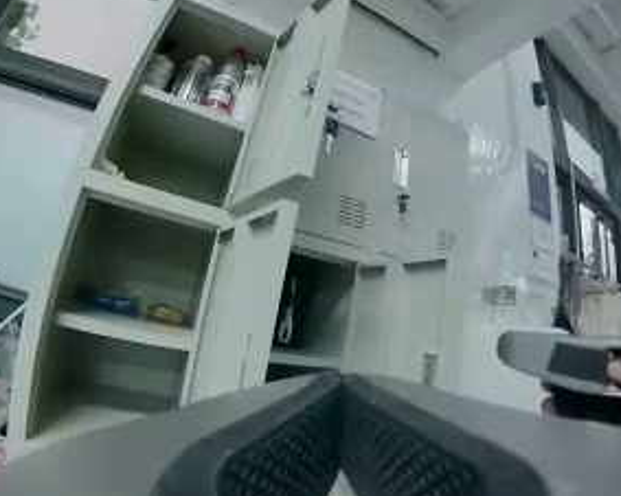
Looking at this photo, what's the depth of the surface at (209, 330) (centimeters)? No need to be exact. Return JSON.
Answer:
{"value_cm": 53}
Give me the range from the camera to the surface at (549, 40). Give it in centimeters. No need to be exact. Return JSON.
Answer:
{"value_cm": 305}
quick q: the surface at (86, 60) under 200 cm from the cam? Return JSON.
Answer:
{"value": true}
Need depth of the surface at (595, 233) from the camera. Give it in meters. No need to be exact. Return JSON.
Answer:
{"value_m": 3.02}
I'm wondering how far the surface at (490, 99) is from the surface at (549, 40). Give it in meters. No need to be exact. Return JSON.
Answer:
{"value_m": 2.75}
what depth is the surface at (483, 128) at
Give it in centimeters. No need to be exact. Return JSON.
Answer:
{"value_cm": 171}
